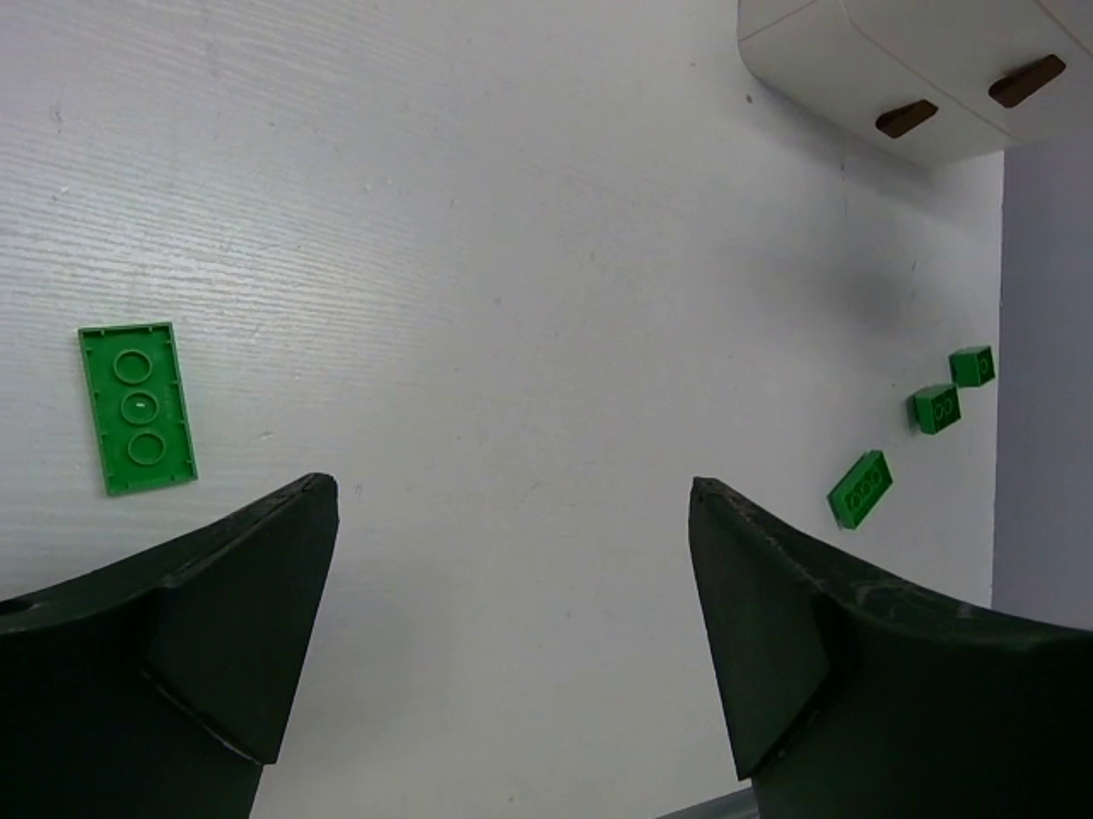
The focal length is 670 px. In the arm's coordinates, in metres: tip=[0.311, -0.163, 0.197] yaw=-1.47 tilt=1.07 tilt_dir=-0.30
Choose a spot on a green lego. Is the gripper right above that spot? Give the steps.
Green lego: at (130, 362)
Where the gripper would land: (290, 472)
Offset right in the picture ≈ -0.064 m
Offset up in the picture ≈ 0.044 m
Picture right, in the arm's axes = (cos(yaw), sin(yaw)) = (cos(-1.47), sin(-1.47)) = (0.101, -0.995)
Picture up, in the arm's axes = (-sin(yaw), cos(yaw)) = (0.995, 0.101)
Move = offset right × picture right + offset up × picture up = -0.064 × (0.101, -0.995) + 0.044 × (0.995, 0.101) = (0.037, 0.068) m
New position = tip + move = (0.311, -0.163) + (0.037, 0.068) = (0.348, -0.095) m
Length of the move = √(0.037² + 0.068²) = 0.077 m
Lined up (within 0.02 m)? 0.077 ≥ 0.02, so no
